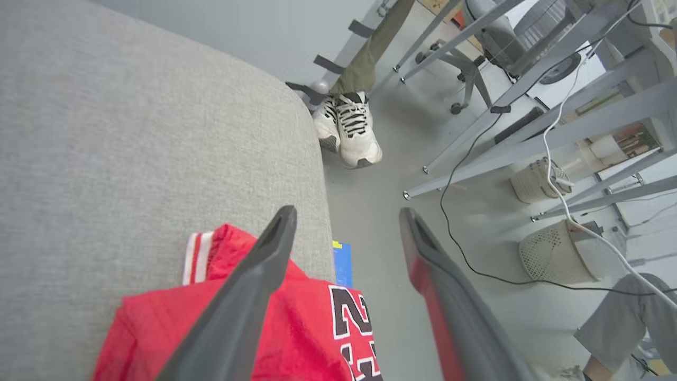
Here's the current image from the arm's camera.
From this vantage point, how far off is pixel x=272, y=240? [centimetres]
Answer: It's about 9.0 centimetres away.
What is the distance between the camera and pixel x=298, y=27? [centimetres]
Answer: Approximately 47.6 centimetres.
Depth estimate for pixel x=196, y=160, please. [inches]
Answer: Somewhere near 8.8 inches.
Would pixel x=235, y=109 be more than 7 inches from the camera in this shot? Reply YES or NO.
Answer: YES
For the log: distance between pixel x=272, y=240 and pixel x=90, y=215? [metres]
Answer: About 0.157 metres.
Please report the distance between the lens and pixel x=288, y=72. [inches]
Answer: Maybe 22.2 inches.
